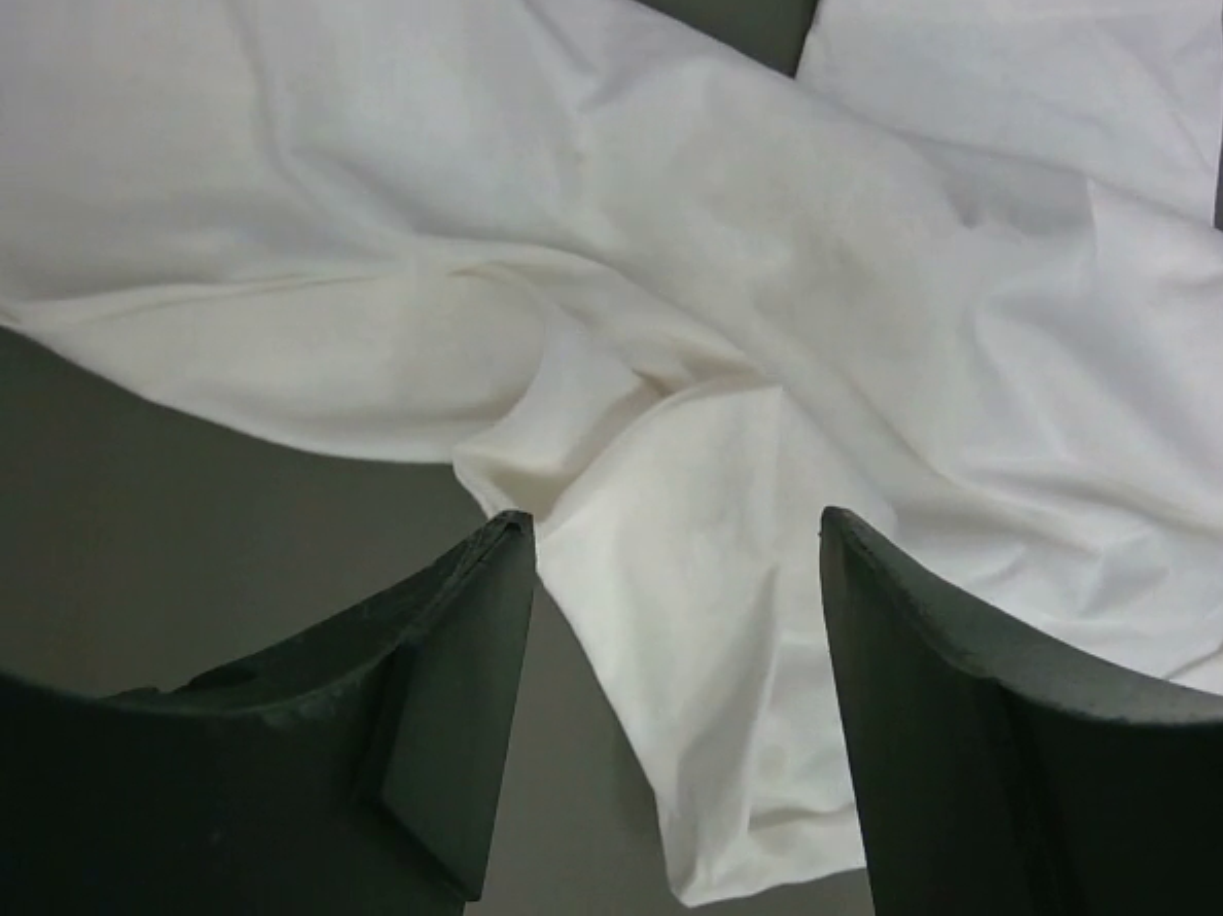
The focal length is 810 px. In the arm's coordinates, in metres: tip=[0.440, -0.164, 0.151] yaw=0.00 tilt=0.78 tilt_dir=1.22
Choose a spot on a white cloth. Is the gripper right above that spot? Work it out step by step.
White cloth: at (355, 192)
Spot straight below the gripper: (565, 439)
Error right in the picture ≈ -0.058 m
Error up in the picture ≈ 0.076 m
Picture right, in the arm's axes = (cos(yaw), sin(yaw)) = (cos(0.00), sin(0.00)) = (1.000, 0.000)
Picture up, in the arm's axes = (-sin(yaw), cos(yaw)) = (0.000, 1.000)
Move = error right × picture right + error up × picture up = -0.058 × (1.000, 0.000) + 0.076 × (0.000, 1.000) = (-0.058, 0.076) m
Goal = tip + move = (0.440, -0.164) + (-0.058, 0.076) = (0.382, -0.088) m
Length of the move = √((-0.058)² + 0.076²) = 0.096 m
Lined up (within 0.02 m)? 0.096 ≥ 0.02, so no
